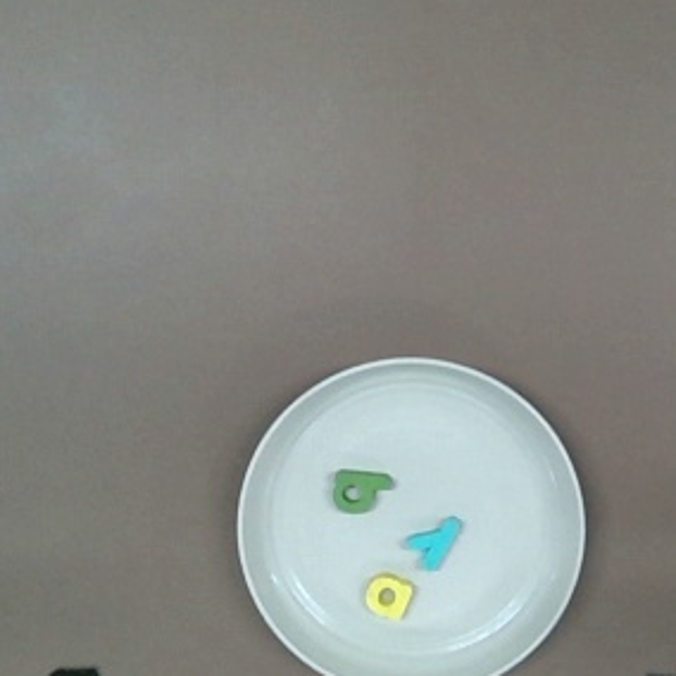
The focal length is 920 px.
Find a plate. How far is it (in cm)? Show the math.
Location: (412, 577)
Edges: (239, 528), (584, 528)
Size in the image = 584 - 239 = 345 px
Real size ≈ 19.8 cm
Distance = focal length · real size / size in the image = 920 · 19.8 / 345 = 52.8 cm
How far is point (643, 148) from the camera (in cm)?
52.7
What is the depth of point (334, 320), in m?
0.54
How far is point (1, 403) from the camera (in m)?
0.55
